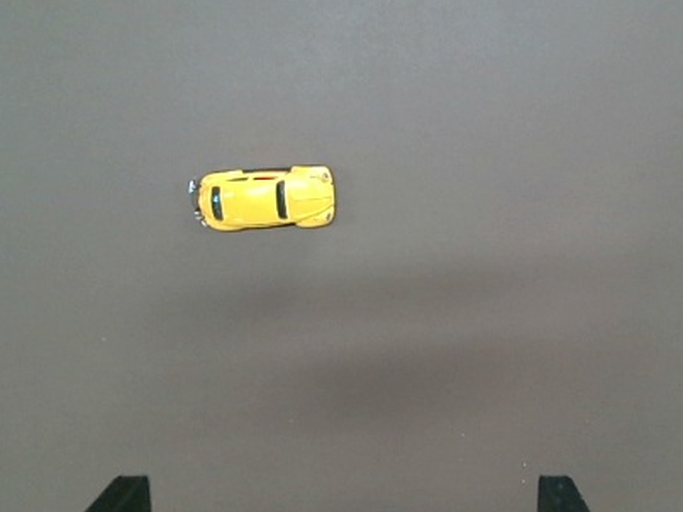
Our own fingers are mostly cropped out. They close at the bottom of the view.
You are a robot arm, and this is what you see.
| in-hand camera vertical offset from the tool axis to the yellow beetle car | up 6.7 centimetres |
| the yellow beetle car offset from gripper (L/R) | left 6.2 centimetres |
| axial distance tip to the yellow beetle car | 34.5 centimetres |
